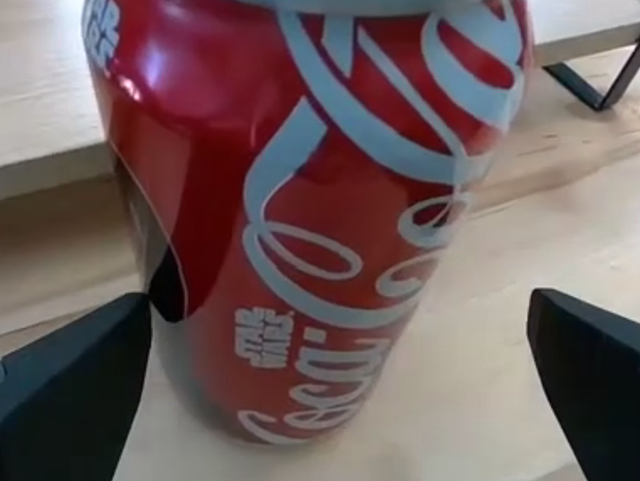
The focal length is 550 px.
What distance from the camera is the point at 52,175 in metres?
0.14

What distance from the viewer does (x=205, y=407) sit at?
0.499ft

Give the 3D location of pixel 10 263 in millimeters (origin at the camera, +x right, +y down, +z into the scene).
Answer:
(-100, 7, 171)

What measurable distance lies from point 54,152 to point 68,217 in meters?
0.05

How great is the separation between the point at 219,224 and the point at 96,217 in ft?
0.40

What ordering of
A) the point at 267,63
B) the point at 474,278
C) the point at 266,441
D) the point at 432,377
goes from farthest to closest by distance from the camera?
1. the point at 474,278
2. the point at 432,377
3. the point at 266,441
4. the point at 267,63

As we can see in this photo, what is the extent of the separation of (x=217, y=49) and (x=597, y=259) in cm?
17.8

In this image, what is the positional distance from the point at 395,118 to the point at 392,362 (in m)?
0.11

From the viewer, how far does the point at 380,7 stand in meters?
0.07

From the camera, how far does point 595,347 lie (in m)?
0.09

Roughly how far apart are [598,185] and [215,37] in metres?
0.20

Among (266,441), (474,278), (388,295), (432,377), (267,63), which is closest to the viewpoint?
(267,63)

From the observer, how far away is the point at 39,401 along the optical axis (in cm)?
6.6

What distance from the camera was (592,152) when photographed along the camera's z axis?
24.0cm

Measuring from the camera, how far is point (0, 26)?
17.2cm

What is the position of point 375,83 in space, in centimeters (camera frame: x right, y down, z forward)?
(0.7, -2.0, 6.9)

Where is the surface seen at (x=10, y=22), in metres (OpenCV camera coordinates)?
(-0.104, -0.073, 0.174)

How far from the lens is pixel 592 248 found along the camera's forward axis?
0.21m

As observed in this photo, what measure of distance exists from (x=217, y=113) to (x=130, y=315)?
1.61 inches

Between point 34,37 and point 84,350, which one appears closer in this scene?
point 84,350

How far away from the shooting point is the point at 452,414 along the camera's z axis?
16.1 cm

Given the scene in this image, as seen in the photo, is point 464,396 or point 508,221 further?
point 508,221

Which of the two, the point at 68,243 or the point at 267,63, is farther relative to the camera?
the point at 68,243
